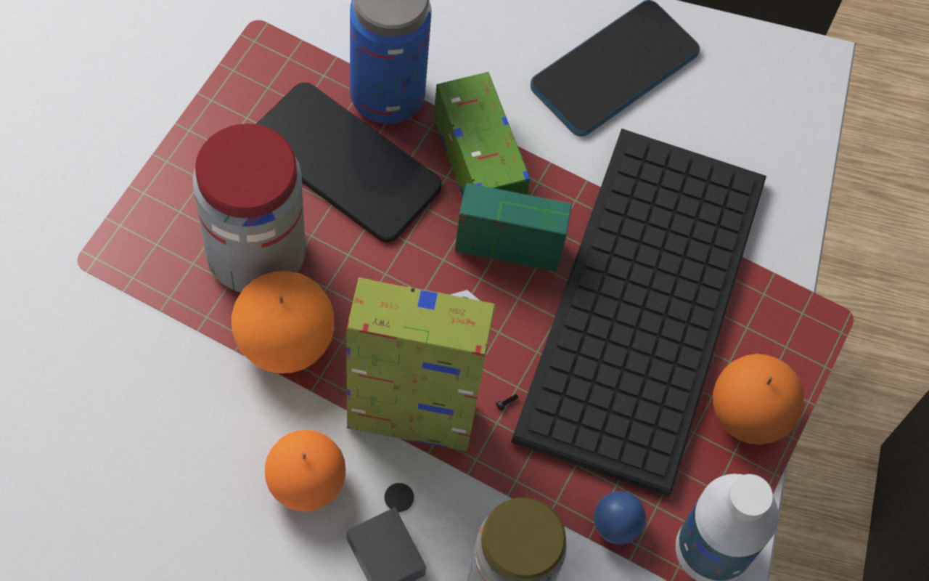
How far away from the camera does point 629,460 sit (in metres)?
1.245

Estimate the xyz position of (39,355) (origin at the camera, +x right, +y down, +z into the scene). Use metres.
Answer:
(-0.336, 0.051, 1.270)

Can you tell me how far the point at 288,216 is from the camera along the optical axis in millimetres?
1209

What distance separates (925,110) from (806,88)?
113.3cm

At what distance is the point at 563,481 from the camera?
1252 millimetres

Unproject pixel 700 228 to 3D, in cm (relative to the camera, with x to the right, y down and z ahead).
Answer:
(19.6, -5.2, 133.8)

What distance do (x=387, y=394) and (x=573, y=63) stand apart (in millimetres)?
390

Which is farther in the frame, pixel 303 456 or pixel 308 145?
pixel 308 145

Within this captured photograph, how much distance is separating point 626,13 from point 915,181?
3.686 ft

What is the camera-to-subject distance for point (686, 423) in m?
1.265

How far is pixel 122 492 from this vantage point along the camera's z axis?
1227 millimetres

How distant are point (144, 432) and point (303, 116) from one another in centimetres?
30.6

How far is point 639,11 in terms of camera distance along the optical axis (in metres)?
1.440

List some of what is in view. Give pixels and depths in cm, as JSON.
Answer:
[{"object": "phone", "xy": [352, 163], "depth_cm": 135.3}, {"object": "block", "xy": [386, 549], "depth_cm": 119.5}]

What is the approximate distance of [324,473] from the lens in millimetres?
1189

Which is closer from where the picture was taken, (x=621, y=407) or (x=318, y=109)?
(x=621, y=407)

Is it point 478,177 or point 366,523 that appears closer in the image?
point 366,523

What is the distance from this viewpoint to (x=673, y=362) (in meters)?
1.287
